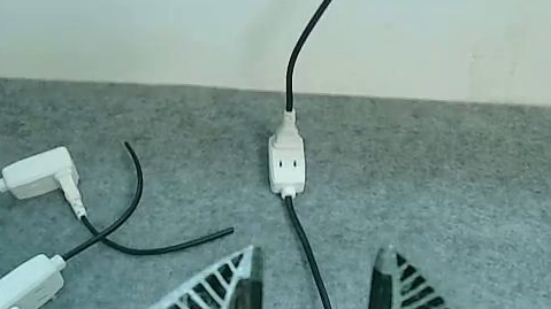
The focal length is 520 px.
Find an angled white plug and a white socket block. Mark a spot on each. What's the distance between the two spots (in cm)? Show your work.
Angled white plug: pixel (38, 175), depth ≈ 42.5 cm
White socket block: pixel (33, 282), depth ≈ 35.6 cm
Difference across the image ≈ 7.9 cm
Depth difference = 42.5 − 35.6 = 6.9 cm
Total distance = √(difference across the image² + depth difference²) = √(7.9² + 6.9²) = 10.5 cm
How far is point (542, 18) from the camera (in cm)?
47.8
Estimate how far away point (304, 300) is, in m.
0.394
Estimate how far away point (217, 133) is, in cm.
49.9
